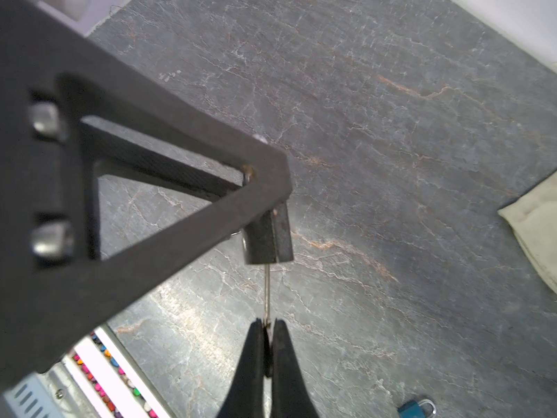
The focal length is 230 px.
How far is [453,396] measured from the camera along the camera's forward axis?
0.300m

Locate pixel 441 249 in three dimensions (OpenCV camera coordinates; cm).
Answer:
(21.7, 5.0, 32.9)

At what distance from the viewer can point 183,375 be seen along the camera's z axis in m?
0.289

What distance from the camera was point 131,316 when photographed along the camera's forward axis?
0.298 m

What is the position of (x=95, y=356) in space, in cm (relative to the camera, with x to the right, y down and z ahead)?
(-23.2, 17.4, 28.9)

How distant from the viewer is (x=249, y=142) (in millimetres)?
75

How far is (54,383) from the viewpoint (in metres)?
0.280

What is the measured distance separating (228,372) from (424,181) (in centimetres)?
35.5

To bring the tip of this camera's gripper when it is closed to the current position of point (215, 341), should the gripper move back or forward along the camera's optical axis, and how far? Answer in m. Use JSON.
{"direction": "forward", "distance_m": 0.202}

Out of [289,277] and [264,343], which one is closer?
[264,343]

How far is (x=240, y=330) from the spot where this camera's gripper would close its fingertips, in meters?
0.231

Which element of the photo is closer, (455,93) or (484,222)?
(484,222)

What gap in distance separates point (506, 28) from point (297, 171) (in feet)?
1.375

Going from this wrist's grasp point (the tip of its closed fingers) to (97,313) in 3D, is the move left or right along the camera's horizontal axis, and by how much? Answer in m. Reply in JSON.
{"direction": "left", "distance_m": 0.025}

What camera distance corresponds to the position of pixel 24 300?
0.109 feet

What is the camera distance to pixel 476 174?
0.350m

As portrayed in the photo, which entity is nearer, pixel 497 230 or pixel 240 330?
pixel 240 330

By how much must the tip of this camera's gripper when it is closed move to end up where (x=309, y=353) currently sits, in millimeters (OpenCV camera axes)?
(44, 120, 205)

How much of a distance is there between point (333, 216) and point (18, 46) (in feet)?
1.049

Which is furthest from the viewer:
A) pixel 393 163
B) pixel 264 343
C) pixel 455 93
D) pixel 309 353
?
pixel 455 93

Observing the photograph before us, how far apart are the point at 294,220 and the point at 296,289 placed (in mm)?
86

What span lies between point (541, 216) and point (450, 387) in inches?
9.39

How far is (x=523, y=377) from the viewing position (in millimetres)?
307

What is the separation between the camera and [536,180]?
352mm

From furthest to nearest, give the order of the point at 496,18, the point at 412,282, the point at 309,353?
the point at 496,18 > the point at 412,282 > the point at 309,353

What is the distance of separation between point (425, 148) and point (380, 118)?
0.076 meters

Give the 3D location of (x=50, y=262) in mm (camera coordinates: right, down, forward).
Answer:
(-39, 8, 38)
